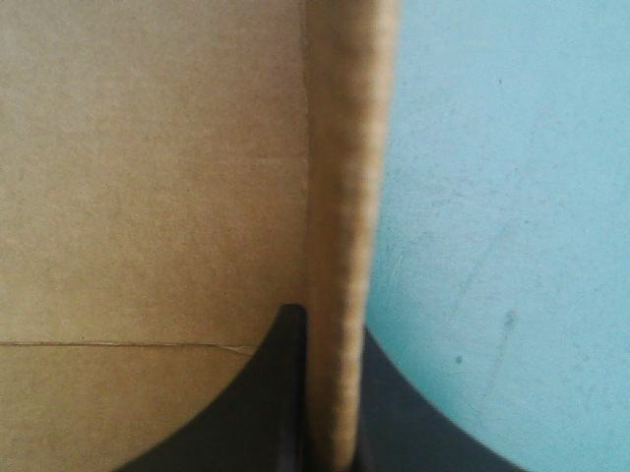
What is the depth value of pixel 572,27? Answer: 0.302 m.
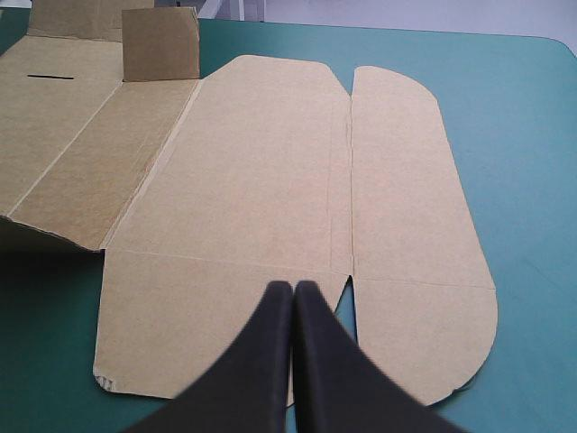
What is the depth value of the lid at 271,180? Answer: 0.415 m.
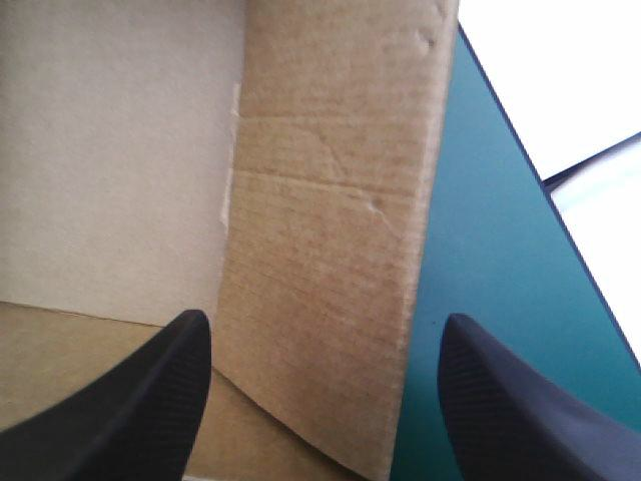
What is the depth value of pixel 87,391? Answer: 0.082 m.
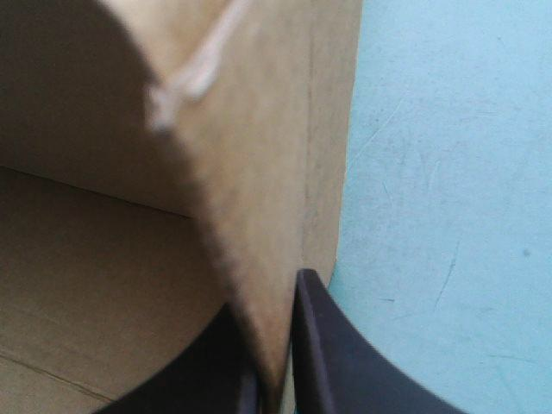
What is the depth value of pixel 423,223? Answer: 0.227 m.
